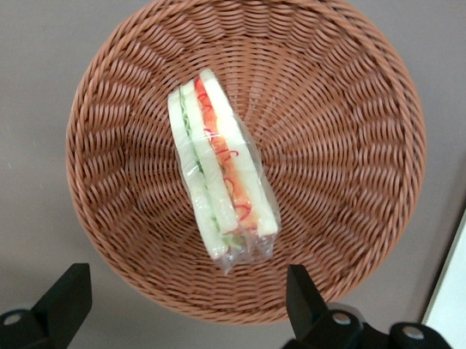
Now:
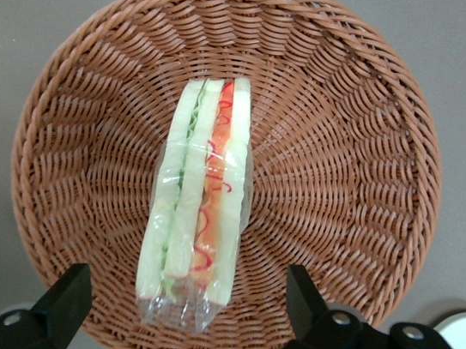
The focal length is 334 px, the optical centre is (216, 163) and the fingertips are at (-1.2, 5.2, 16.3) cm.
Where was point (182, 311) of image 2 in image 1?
[247, 251]
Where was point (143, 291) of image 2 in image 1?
[215, 253]
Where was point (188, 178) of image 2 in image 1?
[204, 163]
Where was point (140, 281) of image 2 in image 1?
[209, 247]
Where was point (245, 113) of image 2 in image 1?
[220, 96]
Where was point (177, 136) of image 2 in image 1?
[181, 139]
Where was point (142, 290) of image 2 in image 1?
[214, 252]
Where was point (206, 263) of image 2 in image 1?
[246, 211]
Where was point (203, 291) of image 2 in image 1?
[255, 230]
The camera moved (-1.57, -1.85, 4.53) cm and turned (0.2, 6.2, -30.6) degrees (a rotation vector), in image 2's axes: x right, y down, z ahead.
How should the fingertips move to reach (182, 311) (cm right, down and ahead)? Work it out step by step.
In image 1: (247, 251)
Lens distortion: small
With the camera's turn undone = (247, 251) rotated by (-0.2, -6.2, 30.6) degrees = (163, 247)
Parallax in y = 247 - 311 = -64 px
Pixels from centre = 247 - 163 = 84 px
Depth = (focal length * move down - pixels from centre * move ahead) / parallax = (334 * (-1.85) - 84 * 4.53) / (-64) = (-617.9 - 380.52) / (-64) = -998.42 / (-64) = 15.6 cm
Right of the camera = (x - centre x) * depth / focal length = (182 - 216) * 15.6 / 334 = -1.6 cm
Down from the camera = (y - centre y) * depth / focal length = (311 - 163) * 15.6 / 334 = 6.9 cm
From the fingertips = (right, down, depth) - fingertips = (-1.6, 6.9, 15.6) - (-1.2, 5.2, 16.3) = (-0.4, 1.7, -0.7) cm
Between the fingers? maybe
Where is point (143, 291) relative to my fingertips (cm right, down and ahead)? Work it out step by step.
In image 1: (215, 253)
Lens distortion: small
With the camera's turn undone = (215, 253) rotated by (-0.2, -6.2, 30.6) degrees = (134, 233)
Parallax in y = 233 - 291 = -58 px
Pixels from centre = 233 - 163 = 70 px
Depth = (focal length * move down - pixels from centre * move ahead) / parallax = (334 * (-1.85) - 70 * 4.53) / (-58) = (-617.9 - 317.1) / (-58) = -935 / (-58) = 16.1 cm
Right of the camera = (x - centre x) * depth / focal length = (143 - 216) * 16.1 / 334 = -3.5 cm
Down from the camera = (y - centre y) * depth / focal length = (291 - 163) * 16.1 / 334 = 6.2 cm
From the fingertips = (right, down, depth) - fingertips = (-3.5, 6.2, 16.1) - (-1.2, 5.2, 16.3) = (-2.3, 1.0, -0.2) cm
Between the fingers? maybe
